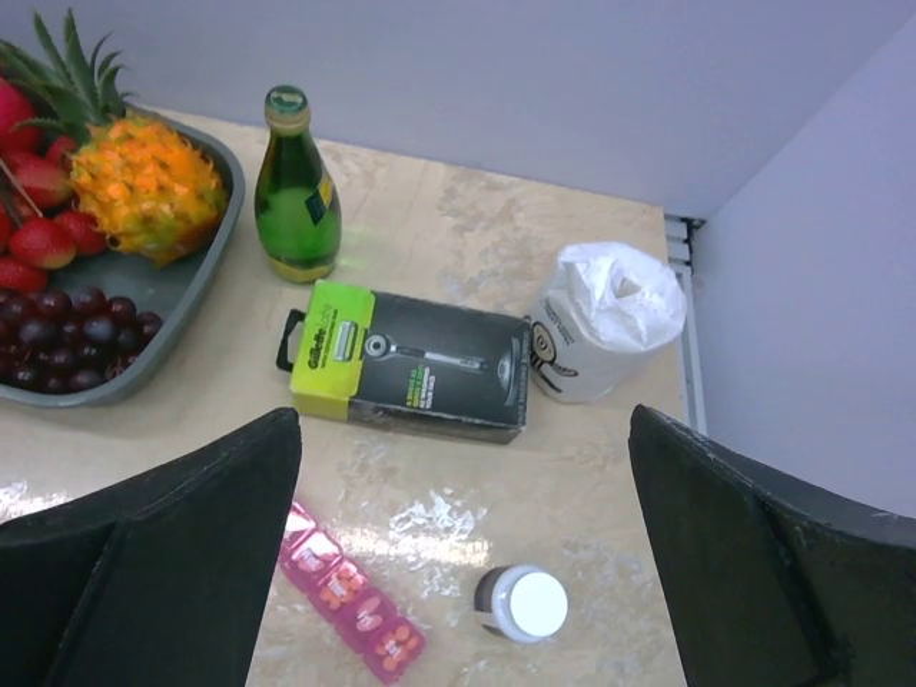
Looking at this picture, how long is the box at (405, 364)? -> I'd say 181 mm.
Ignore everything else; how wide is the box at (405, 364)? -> Around 107 mm, I'd say.
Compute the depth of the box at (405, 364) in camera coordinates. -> Maybe 441 mm.
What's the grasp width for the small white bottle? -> It measures about 47 mm.
